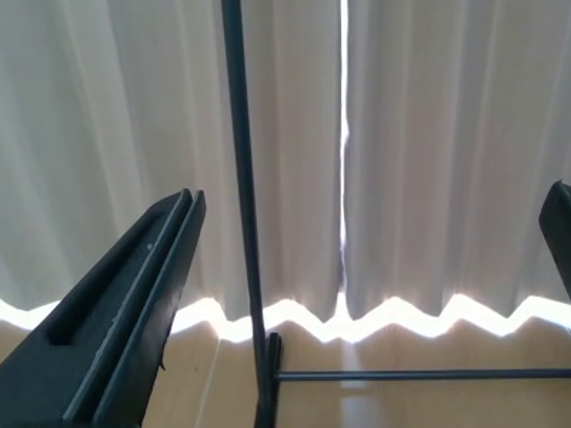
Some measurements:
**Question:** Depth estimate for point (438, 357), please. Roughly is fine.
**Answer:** Approximately 0.98 m.

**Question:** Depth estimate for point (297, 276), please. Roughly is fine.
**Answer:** Approximately 1.07 m.

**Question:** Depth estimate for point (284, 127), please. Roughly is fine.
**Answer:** Approximately 0.91 m.

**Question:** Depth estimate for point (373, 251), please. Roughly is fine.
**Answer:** Approximately 1.00 m.

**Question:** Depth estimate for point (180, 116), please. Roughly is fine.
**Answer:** Approximately 0.92 m.

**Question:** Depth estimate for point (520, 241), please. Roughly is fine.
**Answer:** Approximately 0.94 m.

